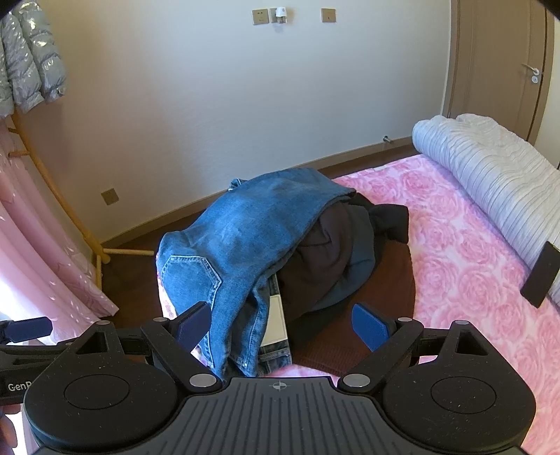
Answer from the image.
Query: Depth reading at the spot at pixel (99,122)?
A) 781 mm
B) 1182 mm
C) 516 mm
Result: B
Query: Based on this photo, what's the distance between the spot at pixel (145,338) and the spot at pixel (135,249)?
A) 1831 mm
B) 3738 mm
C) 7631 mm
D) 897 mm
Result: A
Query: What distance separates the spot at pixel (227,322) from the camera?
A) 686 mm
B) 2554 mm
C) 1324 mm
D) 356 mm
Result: D
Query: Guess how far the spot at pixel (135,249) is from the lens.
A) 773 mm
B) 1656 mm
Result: B
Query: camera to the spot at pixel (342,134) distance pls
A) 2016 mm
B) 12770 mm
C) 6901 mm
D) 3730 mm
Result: A
